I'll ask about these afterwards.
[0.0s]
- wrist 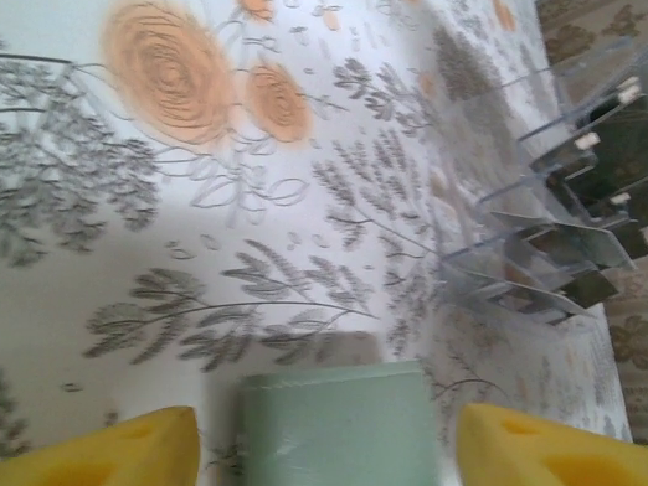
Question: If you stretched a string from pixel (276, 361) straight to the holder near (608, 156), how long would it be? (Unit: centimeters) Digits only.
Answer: 20.4

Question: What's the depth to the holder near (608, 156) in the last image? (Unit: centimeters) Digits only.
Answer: 24.3

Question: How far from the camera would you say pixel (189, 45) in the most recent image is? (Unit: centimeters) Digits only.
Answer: 13.7

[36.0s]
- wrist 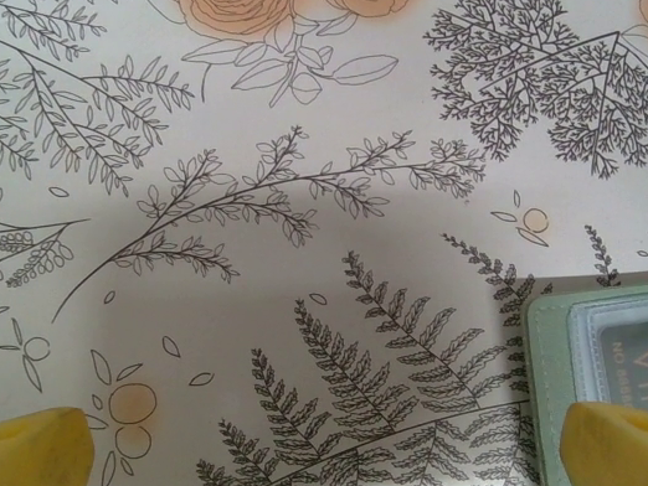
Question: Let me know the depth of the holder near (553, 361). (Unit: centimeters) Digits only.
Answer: 13.0

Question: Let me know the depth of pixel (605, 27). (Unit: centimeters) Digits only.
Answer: 15.3

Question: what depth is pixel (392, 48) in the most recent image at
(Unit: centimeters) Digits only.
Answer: 14.8

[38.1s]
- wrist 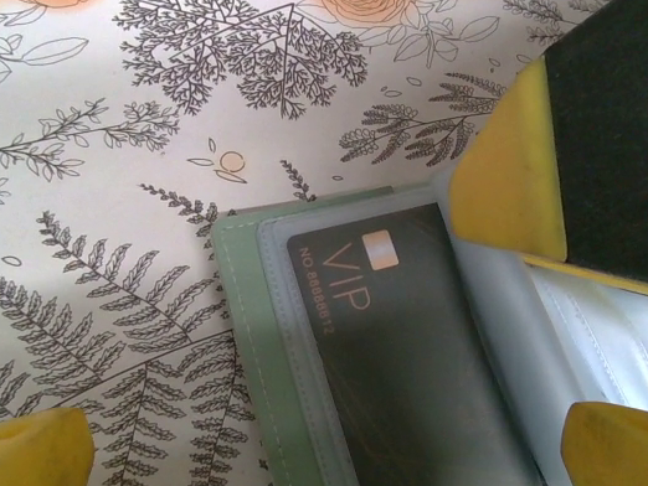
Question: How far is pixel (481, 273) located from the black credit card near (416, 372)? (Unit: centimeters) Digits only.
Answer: 3.3

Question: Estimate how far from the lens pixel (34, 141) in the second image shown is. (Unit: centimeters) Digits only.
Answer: 13.9

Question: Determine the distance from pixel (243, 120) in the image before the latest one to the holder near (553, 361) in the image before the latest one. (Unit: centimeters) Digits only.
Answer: 11.0

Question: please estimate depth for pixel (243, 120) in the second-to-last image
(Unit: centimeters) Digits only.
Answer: 14.3

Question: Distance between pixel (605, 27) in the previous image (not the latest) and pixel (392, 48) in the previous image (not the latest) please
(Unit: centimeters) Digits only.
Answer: 6.8

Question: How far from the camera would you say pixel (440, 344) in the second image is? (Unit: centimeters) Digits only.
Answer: 13.6

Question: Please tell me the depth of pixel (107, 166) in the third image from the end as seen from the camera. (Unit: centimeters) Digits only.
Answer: 10.9

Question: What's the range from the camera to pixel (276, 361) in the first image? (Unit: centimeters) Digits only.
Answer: 13.8

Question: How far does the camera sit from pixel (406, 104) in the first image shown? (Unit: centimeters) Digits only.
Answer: 24.9

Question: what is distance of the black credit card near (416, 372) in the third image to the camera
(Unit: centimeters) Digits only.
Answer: 13.2

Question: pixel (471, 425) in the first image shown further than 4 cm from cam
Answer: yes

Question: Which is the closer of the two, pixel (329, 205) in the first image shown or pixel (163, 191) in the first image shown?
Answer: pixel (163, 191) in the first image shown

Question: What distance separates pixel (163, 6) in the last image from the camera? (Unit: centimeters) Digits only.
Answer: 16.6

